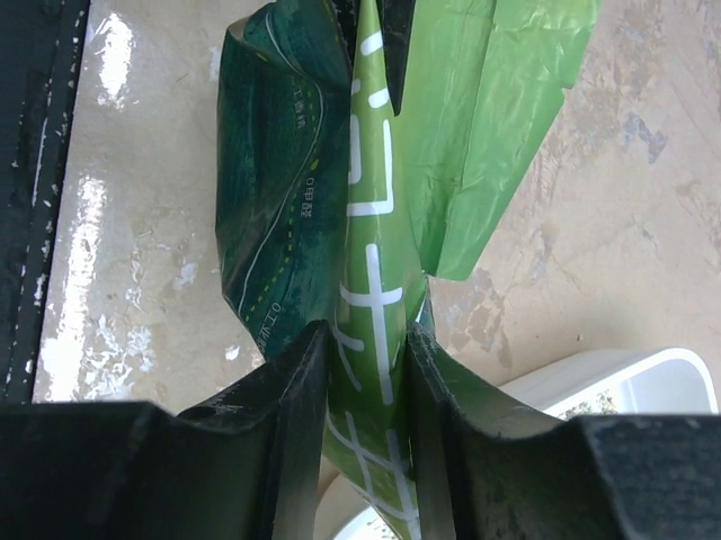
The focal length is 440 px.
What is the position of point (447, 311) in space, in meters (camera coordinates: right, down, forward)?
(0.061, 0.027, 0.348)

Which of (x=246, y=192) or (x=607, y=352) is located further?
(x=607, y=352)

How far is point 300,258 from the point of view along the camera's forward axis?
0.162 m

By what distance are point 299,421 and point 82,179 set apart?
239mm

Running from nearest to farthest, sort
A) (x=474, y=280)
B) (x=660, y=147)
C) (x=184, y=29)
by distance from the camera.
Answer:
(x=184, y=29)
(x=474, y=280)
(x=660, y=147)

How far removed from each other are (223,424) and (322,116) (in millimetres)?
124

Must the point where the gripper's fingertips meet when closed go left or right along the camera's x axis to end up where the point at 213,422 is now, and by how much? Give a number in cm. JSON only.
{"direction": "left", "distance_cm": 2.3}

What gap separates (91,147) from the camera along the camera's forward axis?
0.819 feet

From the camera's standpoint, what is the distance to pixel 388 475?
0.129 metres

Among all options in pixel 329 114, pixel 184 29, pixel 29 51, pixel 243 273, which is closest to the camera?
pixel 329 114

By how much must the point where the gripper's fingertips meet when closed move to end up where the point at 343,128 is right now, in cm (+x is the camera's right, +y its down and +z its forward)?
(-0.8, -6.9, 0.3)

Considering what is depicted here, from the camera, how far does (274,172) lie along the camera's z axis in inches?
7.23

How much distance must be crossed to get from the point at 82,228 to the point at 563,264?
1.184 feet

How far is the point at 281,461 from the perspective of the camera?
2.60 inches

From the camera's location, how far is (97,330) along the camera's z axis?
0.262 metres

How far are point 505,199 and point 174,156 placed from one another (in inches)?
7.86

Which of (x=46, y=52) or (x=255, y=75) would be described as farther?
(x=46, y=52)

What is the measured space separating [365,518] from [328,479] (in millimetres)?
74

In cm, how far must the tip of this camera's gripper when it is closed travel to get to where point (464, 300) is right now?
21.8

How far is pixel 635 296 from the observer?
424 millimetres

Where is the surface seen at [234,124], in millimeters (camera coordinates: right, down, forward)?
(-60, -68, 197)

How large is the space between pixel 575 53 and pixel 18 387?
321 millimetres

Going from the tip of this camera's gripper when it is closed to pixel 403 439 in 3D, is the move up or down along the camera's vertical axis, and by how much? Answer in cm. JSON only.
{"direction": "down", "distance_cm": 2.7}

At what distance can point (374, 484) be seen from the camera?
0.135 m

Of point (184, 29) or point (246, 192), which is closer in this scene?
point (246, 192)

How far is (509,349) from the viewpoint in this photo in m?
0.376

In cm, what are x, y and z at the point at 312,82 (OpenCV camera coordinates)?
(-2.1, -7.0, 15.9)
